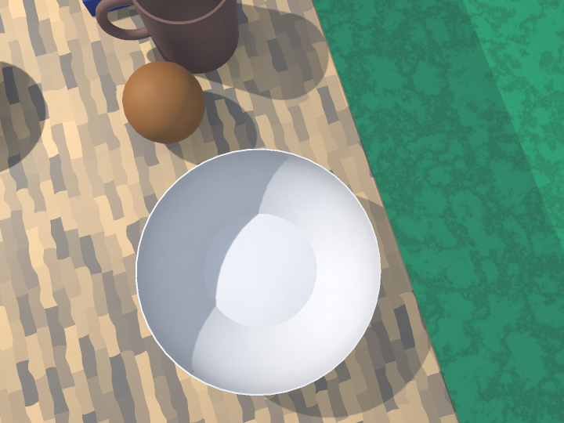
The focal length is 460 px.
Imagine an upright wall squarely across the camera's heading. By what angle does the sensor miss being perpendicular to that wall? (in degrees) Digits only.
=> 9
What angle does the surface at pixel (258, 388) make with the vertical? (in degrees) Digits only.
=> 12
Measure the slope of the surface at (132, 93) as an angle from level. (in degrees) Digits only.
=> 35
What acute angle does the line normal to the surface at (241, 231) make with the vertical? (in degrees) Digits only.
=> 0
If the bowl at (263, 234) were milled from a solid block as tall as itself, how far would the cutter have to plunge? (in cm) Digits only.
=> 6
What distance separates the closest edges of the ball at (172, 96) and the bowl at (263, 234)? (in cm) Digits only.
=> 4
